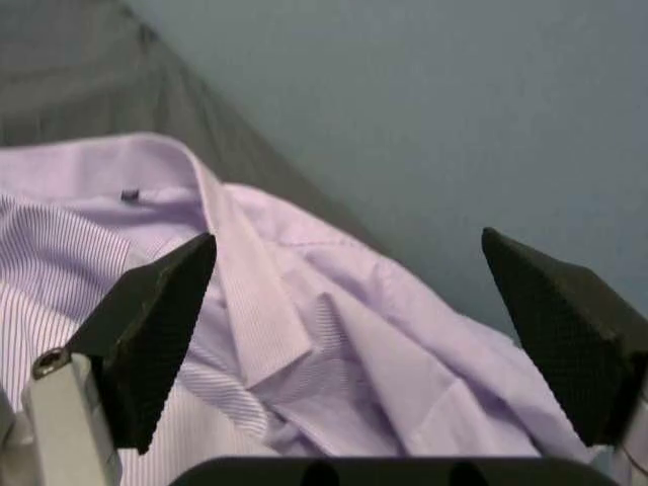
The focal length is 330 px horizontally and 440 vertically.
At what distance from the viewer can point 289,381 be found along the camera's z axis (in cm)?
23.3

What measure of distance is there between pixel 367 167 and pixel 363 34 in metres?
0.13

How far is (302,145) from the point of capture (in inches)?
19.71

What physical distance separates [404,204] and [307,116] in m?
0.17

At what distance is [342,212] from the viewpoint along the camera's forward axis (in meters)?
0.50

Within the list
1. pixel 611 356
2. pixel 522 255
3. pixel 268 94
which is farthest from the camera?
pixel 268 94

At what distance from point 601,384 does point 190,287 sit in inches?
4.30

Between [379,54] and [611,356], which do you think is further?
[379,54]

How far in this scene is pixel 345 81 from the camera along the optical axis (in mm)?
439

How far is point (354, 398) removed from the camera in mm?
247

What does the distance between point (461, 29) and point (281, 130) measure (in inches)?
10.37

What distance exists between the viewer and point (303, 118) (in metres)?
0.48

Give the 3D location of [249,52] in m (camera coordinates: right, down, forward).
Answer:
(-0.106, -0.215, 0.485)

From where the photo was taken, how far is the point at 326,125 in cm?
47.3

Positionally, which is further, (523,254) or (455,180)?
(455,180)

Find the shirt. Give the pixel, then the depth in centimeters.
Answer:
[304,305], 25.4 centimeters

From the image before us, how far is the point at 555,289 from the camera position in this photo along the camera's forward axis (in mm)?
86

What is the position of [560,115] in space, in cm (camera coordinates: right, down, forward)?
(25.8, -10.5, 35.0)
